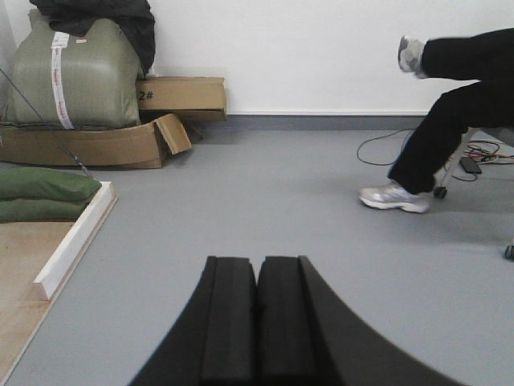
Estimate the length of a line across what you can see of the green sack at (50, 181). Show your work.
True size ≈ 13.6 cm
Endpoints: (50, 168), (50, 199)
Size in pixels = 199 - 168 = 31 px
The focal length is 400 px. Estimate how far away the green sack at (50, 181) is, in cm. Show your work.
Distance = focal length · true size / size in pixels = 400 · 13.6 / 31 = 175.5 cm
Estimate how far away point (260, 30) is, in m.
2.316
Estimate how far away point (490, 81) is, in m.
1.313
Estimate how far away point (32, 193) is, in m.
1.663
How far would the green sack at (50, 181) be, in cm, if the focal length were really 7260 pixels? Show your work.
Distance = focal length · true size / size in pixels = 7260 · 13.6 / 31 = 3185.0 cm
